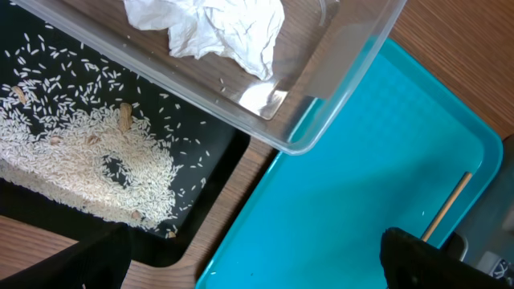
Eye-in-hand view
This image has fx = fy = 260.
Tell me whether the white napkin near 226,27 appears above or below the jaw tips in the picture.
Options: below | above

above

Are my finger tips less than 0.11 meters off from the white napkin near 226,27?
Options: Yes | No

No

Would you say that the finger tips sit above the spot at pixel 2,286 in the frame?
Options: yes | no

yes

